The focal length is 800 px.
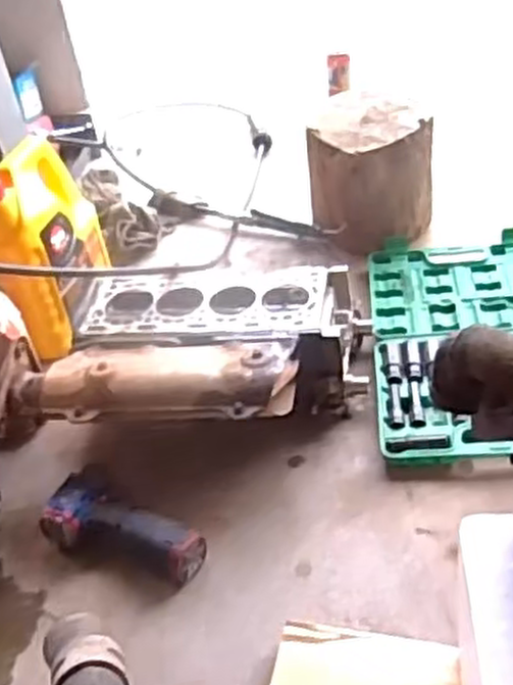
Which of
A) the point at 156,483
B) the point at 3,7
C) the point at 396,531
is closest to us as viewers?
the point at 396,531

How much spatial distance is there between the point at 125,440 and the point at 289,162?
2.550ft

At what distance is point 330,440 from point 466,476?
0.592 ft

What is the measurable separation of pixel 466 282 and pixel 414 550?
49.5 cm

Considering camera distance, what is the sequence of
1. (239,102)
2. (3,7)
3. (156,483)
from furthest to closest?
1. (239,102)
2. (3,7)
3. (156,483)

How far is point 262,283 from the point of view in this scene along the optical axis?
1116 mm

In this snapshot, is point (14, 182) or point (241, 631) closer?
point (241, 631)

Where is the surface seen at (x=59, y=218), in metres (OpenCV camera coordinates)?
(-0.297, -0.188, 1.219)

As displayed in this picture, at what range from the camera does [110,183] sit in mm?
1631

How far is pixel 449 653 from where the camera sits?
79.7 centimetres

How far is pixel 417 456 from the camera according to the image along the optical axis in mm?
1001

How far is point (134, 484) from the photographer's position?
1.043 meters

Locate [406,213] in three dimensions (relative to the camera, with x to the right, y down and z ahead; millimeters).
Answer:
(261, -224, 1356)

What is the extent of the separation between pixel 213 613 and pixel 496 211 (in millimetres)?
871

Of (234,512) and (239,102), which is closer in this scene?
(234,512)

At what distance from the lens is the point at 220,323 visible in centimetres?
106.8

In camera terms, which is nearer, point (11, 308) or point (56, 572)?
point (56, 572)

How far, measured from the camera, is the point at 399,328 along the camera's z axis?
1.180 m

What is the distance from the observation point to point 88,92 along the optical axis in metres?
1.688

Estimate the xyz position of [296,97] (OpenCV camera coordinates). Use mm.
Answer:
(93, -574, 1827)

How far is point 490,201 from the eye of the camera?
56.25 inches

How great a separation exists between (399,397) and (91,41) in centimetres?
107.9

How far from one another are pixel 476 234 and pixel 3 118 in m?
0.836
